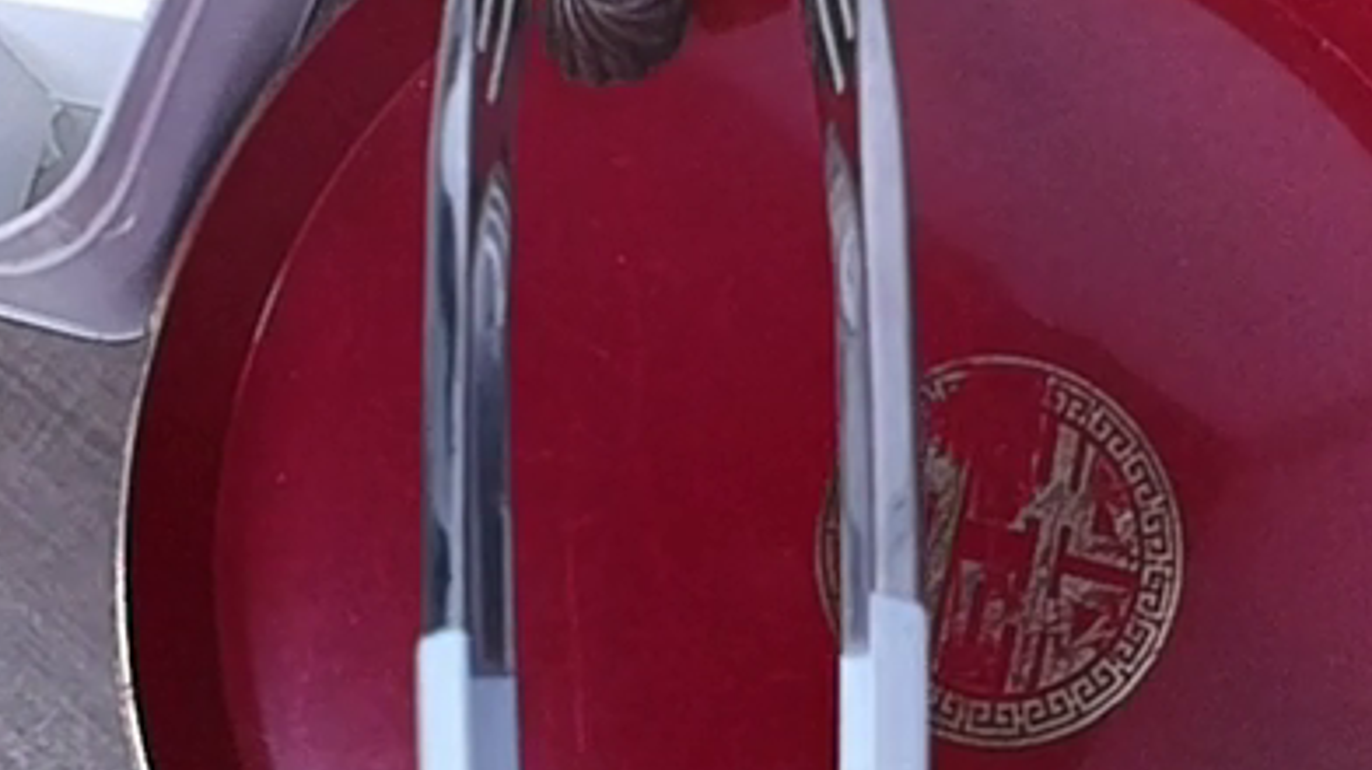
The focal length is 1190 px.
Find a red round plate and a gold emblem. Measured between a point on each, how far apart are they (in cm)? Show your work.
Red round plate: pixel (1293, 477), depth: about 20.9 cm
Gold emblem: pixel (1051, 519), depth: about 20.6 cm
Offset in the image plane: about 5.3 cm
Depth offset = 20.9 - 20.6 = 0.3 cm
Total distance = sqrt(offset in the image plane^2 + depth offset^2) = sqrt(5.3^2 + 0.3^2) = 5.3 cm
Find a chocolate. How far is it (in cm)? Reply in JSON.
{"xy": [617, 12], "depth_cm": 20.1}
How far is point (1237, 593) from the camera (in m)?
0.205
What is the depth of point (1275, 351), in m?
0.213
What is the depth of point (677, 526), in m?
0.203
